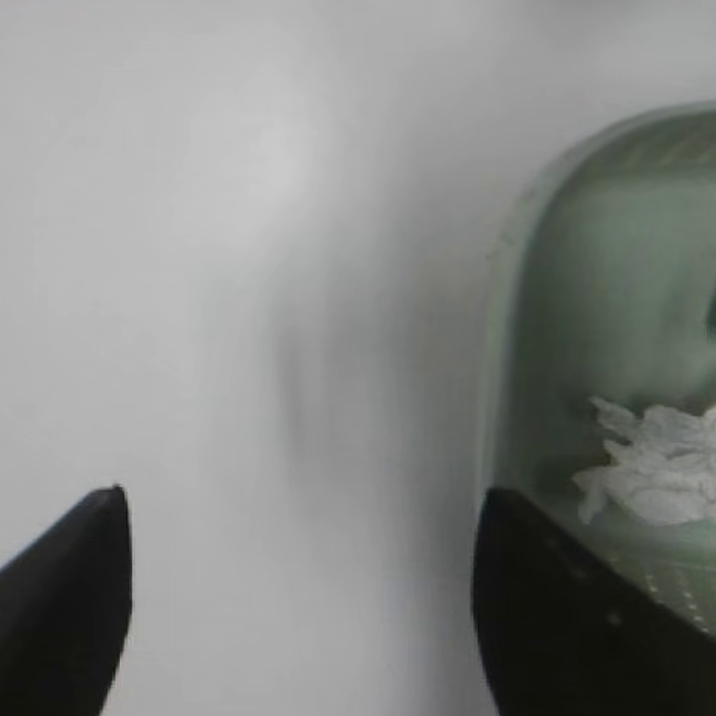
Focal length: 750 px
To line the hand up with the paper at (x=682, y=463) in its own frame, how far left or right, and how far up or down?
5 in right, 2 in down

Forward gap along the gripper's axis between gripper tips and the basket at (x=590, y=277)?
about 5 in

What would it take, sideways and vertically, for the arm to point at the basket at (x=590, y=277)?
4 in right, 0 in up

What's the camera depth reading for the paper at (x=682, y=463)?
about 10 in

